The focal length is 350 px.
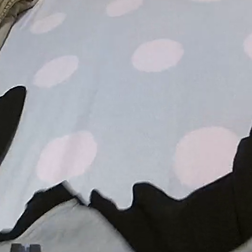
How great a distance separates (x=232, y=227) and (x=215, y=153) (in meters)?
0.089

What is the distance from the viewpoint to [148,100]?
41.2 centimetres

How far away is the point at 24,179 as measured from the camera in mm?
373

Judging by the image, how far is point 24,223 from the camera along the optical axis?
31.3 cm

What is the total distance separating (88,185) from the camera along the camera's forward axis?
34.7 centimetres

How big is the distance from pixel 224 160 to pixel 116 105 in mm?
153

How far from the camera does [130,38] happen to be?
525mm

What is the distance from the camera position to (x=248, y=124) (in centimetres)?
34.2

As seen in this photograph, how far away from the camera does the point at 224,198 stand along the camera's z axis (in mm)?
278

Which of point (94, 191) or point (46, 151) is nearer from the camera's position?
point (94, 191)

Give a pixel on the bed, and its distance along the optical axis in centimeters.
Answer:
(174,6), 55.8 centimeters

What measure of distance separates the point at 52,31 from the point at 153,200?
44.0 cm

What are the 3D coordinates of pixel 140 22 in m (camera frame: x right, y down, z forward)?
(0.028, -0.164, 0.553)

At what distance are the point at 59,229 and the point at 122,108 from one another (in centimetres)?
17.7

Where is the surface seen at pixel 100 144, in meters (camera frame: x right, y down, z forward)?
(-0.028, 0.020, 0.383)

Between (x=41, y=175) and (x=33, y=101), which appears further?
(x=33, y=101)

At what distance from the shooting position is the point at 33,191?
356mm

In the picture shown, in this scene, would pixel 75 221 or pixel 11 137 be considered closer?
pixel 75 221
